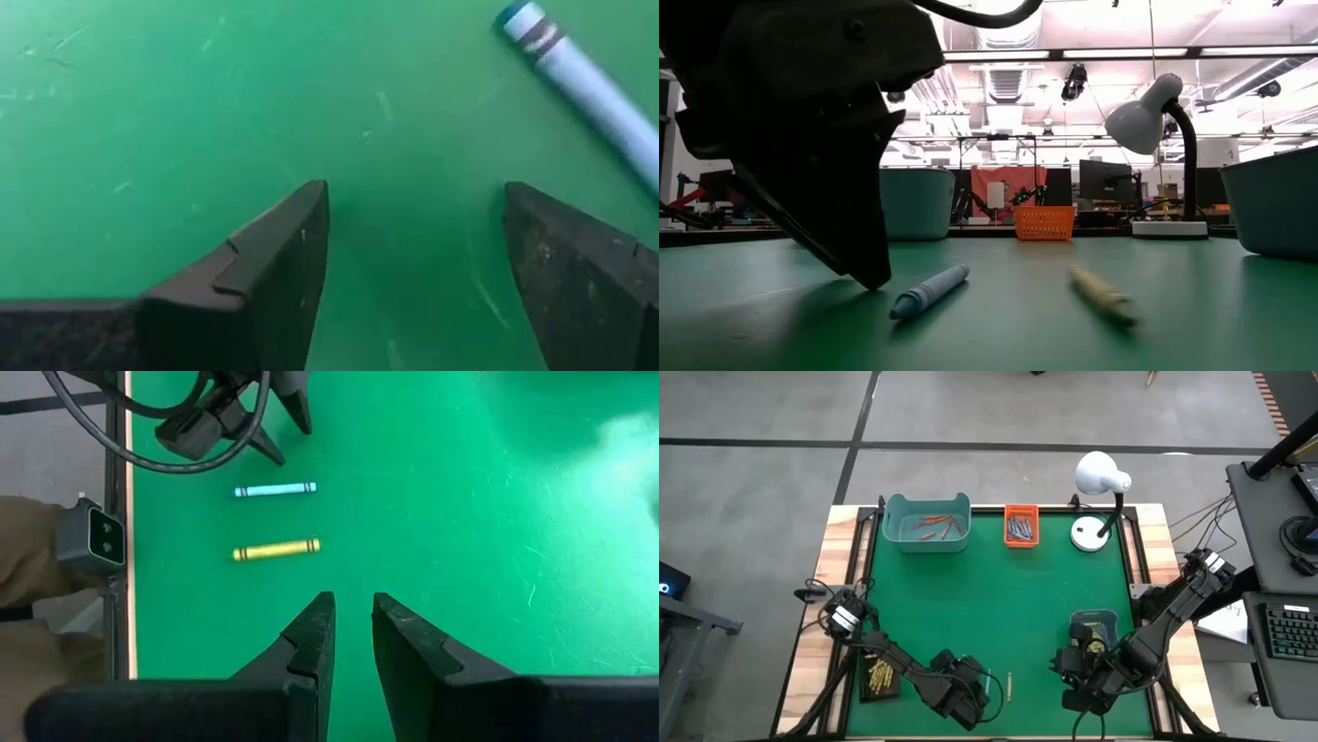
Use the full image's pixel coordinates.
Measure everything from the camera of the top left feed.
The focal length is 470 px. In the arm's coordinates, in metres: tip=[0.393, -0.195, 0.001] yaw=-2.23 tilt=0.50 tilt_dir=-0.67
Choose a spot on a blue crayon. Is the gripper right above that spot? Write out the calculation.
Blue crayon: pixel (640, 151)
Going straight down, the gripper lands at: (416, 202)
Error right in the image ≈ 0.050 m
Error up in the image ≈ 0.011 m
Image right, in the arm's axes = (cos(yaw), sin(yaw)) = (cos(-2.23), sin(-2.23)) = (-0.612, -0.790)
Image up, in the arm's axes = (-sin(yaw), cos(yaw)) = (0.790, -0.612)
Move = error right × image right + error up × image up = 0.050 × (-0.612, -0.790) + 0.011 × (0.790, -0.612) = (-0.022, -0.046) m
Target = tip + move = (0.393, -0.195) + (-0.022, -0.046) = (0.371, -0.241) m
Length of the move = √((-0.022)² + (-0.046)²) = 0.051 m
Lined up (within 0.02 m)? 0.051 ≥ 0.02, so no
